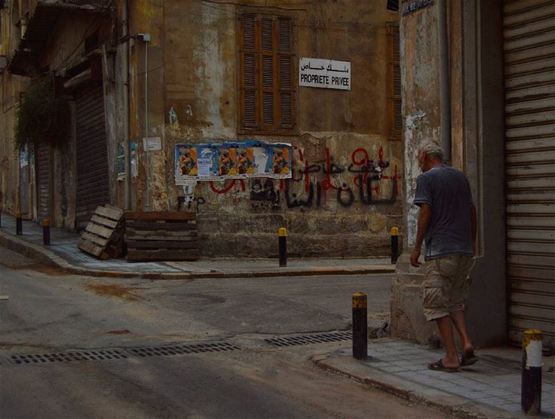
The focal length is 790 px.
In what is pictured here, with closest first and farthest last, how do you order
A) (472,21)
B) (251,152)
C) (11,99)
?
(472,21)
(251,152)
(11,99)

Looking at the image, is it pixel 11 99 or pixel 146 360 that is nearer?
pixel 146 360

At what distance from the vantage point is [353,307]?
281 inches

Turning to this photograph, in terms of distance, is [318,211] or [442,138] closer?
[442,138]

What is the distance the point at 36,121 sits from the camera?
69.9ft

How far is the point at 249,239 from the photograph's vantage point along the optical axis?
1764 centimetres

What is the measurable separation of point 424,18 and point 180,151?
9651 millimetres

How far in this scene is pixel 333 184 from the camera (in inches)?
731

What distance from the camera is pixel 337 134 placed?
18.6 meters

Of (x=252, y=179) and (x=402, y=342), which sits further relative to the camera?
(x=252, y=179)

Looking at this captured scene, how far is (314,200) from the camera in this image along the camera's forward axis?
1838 cm

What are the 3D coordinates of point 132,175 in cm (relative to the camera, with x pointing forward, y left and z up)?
(1709, 314, 73)

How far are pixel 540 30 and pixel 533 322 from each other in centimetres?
272

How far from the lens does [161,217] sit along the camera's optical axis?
15.8m

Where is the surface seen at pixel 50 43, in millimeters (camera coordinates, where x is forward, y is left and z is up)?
(23125, 6675, 4881)

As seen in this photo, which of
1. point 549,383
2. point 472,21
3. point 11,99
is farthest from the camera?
point 11,99

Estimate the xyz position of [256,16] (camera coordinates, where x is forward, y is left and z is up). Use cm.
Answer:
(1769, 48, 434)

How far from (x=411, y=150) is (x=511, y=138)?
1114 mm

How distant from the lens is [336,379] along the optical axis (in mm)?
6578

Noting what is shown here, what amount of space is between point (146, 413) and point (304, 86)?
1367 centimetres

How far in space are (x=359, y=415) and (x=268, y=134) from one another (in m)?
12.8

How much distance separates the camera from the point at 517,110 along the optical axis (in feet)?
24.8

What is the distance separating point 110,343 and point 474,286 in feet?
11.9
